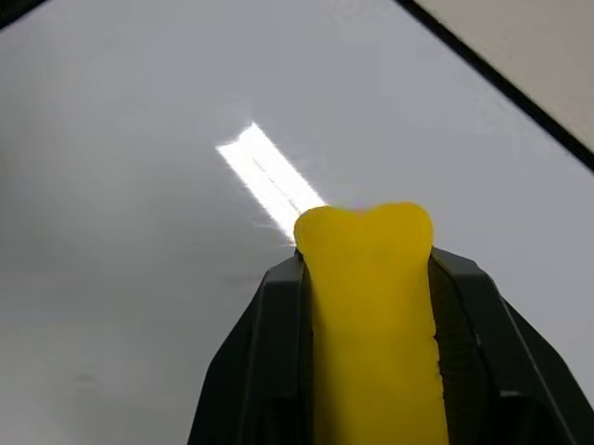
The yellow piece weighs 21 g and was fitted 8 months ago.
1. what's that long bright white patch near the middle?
It's a light reflecting off the shiny surface.
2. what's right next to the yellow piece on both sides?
dark angular parts
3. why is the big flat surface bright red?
It isn't red, it's a pale grey.
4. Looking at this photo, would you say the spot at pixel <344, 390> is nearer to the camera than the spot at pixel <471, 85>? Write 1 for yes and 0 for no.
1
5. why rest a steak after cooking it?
Resting helps the meat hold on to its juices when you cut it.
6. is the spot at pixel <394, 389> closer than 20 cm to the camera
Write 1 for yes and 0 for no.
1
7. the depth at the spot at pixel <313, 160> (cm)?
The camera is separated from the spot at pixel <313, 160> by 12.3 cm.
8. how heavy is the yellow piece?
The yellow piece weighs 21 g.
